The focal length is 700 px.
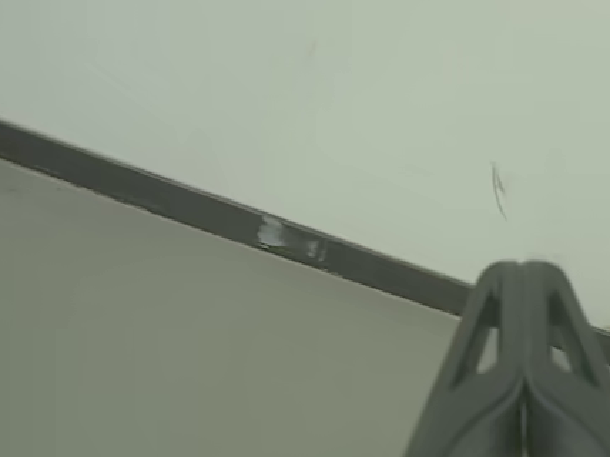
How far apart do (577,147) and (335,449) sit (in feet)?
1.098

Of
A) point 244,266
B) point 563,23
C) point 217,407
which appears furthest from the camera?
point 244,266

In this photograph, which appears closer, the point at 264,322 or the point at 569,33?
the point at 569,33

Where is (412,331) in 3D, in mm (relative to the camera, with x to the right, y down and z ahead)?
(106, 103, 710)

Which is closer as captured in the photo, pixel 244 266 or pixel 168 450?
pixel 168 450

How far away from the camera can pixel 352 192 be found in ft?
2.376

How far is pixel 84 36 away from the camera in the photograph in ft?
2.362

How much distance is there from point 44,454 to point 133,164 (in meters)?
0.320

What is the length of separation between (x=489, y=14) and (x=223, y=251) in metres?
0.351

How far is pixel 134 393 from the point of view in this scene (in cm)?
61.8

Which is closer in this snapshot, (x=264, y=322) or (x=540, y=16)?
(x=540, y=16)

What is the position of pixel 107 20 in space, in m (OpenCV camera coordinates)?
(-0.172, -0.190, 0.698)

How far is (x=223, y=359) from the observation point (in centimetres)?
65.3

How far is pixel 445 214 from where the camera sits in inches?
27.56

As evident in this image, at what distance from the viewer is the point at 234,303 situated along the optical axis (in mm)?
697

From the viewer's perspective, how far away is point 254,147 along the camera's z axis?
73.2 centimetres

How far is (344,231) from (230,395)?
0.692 ft

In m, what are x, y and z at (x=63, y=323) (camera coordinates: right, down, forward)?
(-0.186, 0.075, 0.652)

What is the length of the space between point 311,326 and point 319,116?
0.653ft

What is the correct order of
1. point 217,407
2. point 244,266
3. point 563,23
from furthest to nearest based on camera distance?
point 244,266 → point 217,407 → point 563,23

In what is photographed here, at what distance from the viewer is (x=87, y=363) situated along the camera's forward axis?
0.630 m

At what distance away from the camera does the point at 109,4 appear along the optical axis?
0.688m

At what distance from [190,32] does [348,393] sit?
0.353 metres
